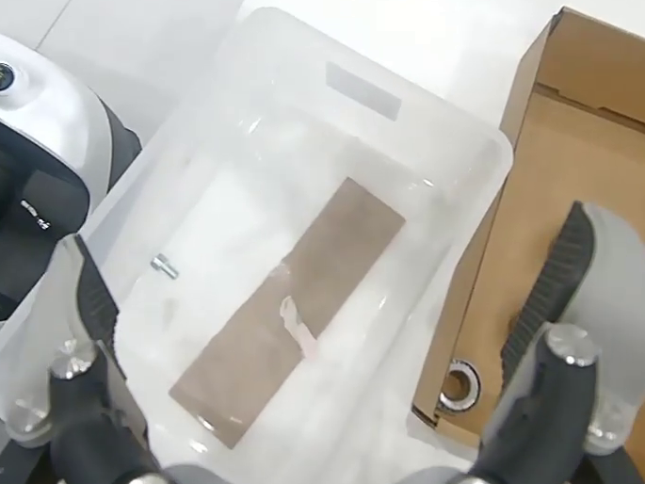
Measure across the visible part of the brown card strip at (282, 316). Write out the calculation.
Actual span ≈ 21.5 cm
Edges: (201, 419), (376, 198)
Apparent span = √((376 - 201)² + (419 - 198)²) = 282 px
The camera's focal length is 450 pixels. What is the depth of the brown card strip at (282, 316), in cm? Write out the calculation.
Depth = focal length · actual span / apparent span = 450 · 21.5 / 282 = 34.3 cm
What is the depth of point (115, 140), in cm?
87.7
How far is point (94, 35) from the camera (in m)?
1.200
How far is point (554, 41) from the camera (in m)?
0.366
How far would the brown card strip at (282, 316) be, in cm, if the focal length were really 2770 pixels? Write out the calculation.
Depth = focal length · actual span / apparent span = 2770 · 21.5 / 282 = 211.2 cm
